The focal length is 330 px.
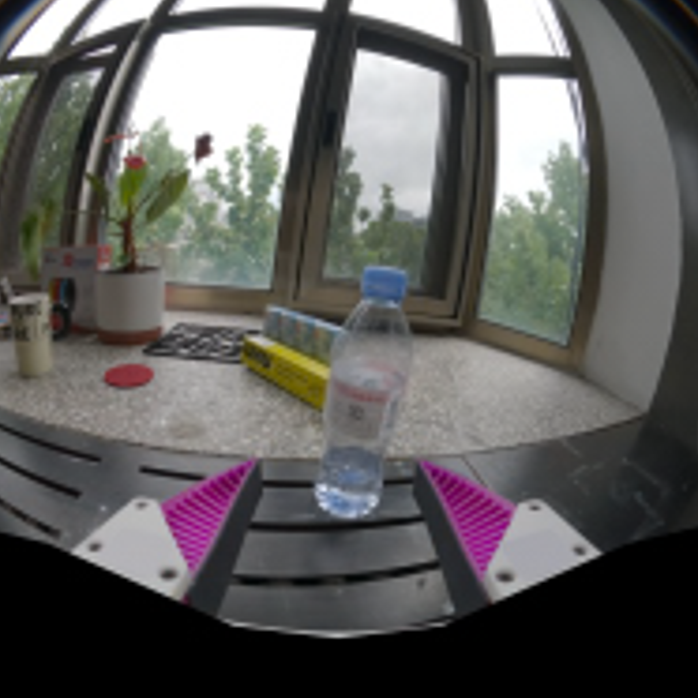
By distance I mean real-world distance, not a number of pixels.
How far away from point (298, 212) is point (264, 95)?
45.4 cm

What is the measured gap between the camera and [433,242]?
3.474ft

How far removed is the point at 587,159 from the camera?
2.287 feet

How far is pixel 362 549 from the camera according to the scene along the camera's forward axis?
23.3 centimetres

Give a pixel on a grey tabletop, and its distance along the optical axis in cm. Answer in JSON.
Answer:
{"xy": [332, 561], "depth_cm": 21.7}

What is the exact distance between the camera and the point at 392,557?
0.746ft

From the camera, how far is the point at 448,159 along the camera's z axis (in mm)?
959

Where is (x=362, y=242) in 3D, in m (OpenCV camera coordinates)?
(0.043, -0.340, 1.008)

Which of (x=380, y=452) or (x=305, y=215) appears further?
(x=305, y=215)

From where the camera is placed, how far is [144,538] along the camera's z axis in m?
0.072

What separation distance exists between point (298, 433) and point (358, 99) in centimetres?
101.8

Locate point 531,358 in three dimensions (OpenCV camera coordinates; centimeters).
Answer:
(59.9, 3.4, 96.2)

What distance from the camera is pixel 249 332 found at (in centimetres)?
79.6

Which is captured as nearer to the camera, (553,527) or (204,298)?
(553,527)

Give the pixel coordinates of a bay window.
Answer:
(332, 129)

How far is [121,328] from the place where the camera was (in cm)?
54.8

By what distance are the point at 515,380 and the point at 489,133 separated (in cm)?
84.7

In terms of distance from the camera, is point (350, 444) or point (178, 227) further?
point (178, 227)

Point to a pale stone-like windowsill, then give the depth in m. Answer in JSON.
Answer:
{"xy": [482, 380], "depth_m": 0.680}

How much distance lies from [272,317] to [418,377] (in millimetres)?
327
